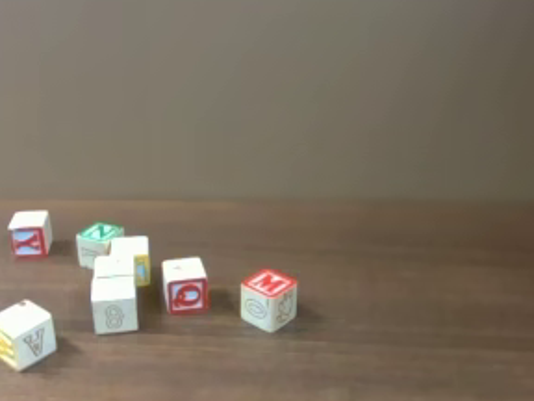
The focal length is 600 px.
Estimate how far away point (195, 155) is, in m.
0.616
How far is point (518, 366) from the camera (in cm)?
38.9
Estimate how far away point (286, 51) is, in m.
0.567
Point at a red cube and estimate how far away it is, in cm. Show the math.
Position in the image: (269, 299)
Endpoints: (268, 270), (268, 331)
Size in pixels = 331 - 270 = 61 px
Physical size ≈ 4.3 cm
Depth = focal length * physical size / size in pixels = 600 * 4.3 / 61 = 42.3 cm
